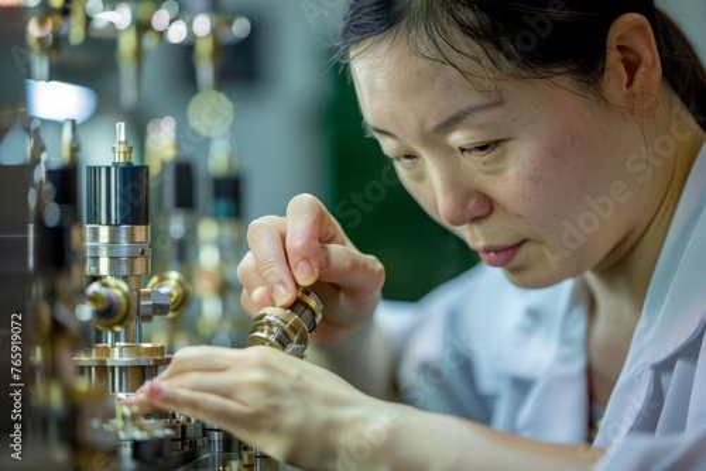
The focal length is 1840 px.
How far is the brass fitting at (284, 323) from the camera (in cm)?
72.6
